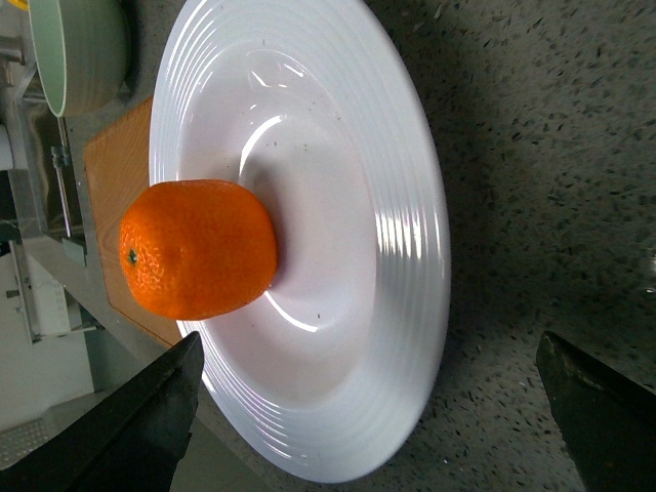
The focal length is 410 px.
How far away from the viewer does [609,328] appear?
110 millimetres

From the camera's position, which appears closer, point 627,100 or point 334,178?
point 627,100

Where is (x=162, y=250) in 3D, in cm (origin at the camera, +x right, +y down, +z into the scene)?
(-6.9, 0.0, 16.9)

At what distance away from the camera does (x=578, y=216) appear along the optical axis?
4.36 inches

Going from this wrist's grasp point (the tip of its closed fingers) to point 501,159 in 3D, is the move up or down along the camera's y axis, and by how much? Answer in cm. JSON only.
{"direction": "up", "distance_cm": 5.0}

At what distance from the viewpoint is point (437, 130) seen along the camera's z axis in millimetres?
139

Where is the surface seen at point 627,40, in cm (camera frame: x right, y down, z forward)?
(7.1, -5.0, 9.6)

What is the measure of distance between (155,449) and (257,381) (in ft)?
0.434

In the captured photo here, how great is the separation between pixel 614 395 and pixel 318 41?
11.9 centimetres

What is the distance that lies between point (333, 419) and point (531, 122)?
0.407 feet

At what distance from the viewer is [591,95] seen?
0.340ft

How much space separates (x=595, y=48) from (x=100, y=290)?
613 mm

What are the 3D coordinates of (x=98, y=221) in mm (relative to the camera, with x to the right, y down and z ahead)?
(-273, -35, 481)

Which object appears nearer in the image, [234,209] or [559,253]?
[559,253]

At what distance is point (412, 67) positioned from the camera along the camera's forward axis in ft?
0.465

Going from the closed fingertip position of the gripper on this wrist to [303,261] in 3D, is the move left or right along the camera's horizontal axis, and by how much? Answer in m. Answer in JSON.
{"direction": "left", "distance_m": 0.020}

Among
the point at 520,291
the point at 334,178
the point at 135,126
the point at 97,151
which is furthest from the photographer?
the point at 97,151

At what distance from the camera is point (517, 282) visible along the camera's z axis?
0.127 metres

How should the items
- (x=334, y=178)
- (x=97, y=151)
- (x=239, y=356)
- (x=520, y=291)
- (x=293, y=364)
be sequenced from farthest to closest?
(x=97, y=151), (x=239, y=356), (x=293, y=364), (x=334, y=178), (x=520, y=291)

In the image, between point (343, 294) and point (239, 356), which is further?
point (239, 356)

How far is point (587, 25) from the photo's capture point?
0.333 ft

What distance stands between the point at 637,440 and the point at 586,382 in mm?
13

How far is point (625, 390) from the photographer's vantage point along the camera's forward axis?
0.079 metres

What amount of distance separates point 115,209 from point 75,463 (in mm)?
413

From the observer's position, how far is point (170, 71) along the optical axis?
206 millimetres

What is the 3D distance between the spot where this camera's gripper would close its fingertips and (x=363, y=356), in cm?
4.1

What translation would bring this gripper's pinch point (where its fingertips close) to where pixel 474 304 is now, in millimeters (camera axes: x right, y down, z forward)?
(42, -4, 40)
